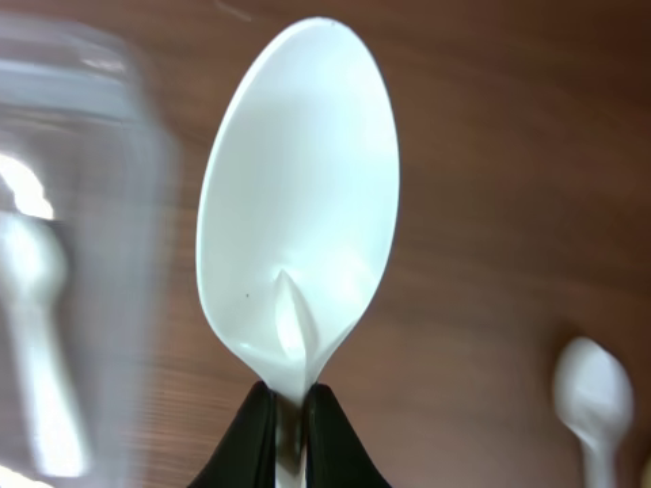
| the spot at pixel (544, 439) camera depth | 29 centimeters. |
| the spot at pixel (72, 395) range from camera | 26 centimeters. |
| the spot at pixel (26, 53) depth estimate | 26 centimeters. |
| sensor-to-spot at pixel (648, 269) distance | 30 centimeters. |
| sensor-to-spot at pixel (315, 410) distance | 8 centimeters. |
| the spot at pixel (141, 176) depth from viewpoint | 26 centimeters. |
